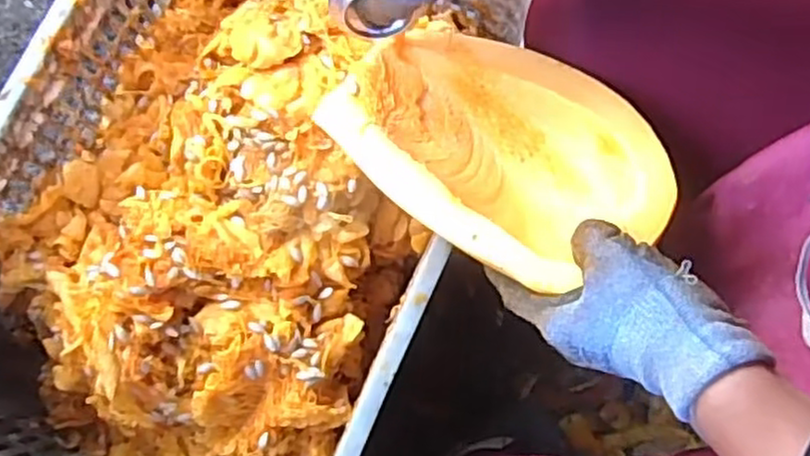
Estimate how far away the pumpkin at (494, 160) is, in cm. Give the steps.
Edges: (366, 54), (652, 245)
Actual size ≈ 23.6 cm
Size in the image = √((652 - 366)² + (245 - 54)²) = 344 px
Focal length ≈ 710 px
Distance from the camera = focal length · actual size / size in the image = 710 · 23.6 / 344 = 48.7 cm
